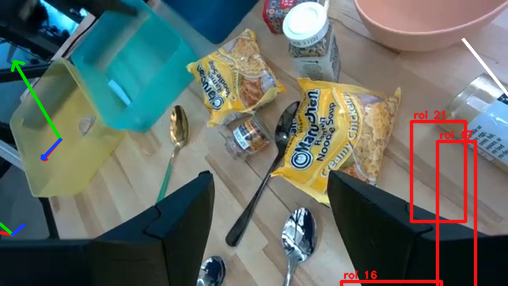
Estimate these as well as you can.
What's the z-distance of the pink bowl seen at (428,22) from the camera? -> It's about 30.1 cm away.
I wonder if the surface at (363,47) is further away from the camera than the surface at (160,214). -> Yes
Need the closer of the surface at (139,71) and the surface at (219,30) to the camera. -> Going with the surface at (219,30).
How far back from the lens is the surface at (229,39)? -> About 43.9 cm from the camera.
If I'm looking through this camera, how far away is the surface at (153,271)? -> Estimated at 5.4 cm.
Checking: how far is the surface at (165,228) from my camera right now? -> Maybe 6.2 cm.
